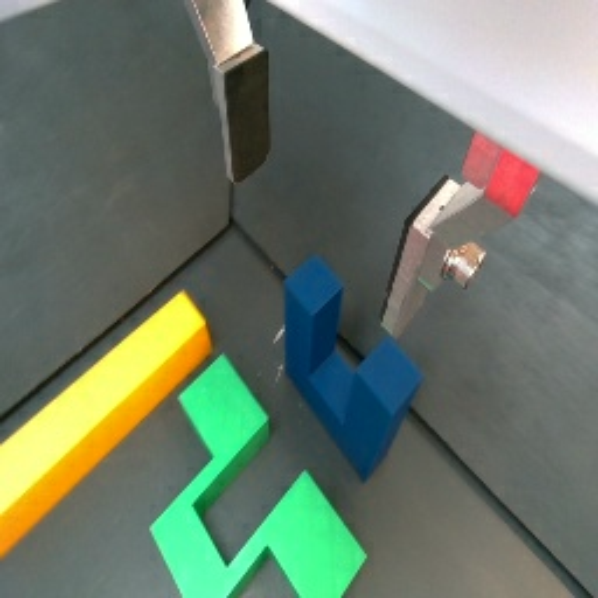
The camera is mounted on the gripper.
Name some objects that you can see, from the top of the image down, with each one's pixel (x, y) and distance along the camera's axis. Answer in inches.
blue u-shaped block: [363, 409]; 9.5 in
yellow rectangular block: [71, 435]; 10.6 in
green block: [318, 557]; 9.5 in

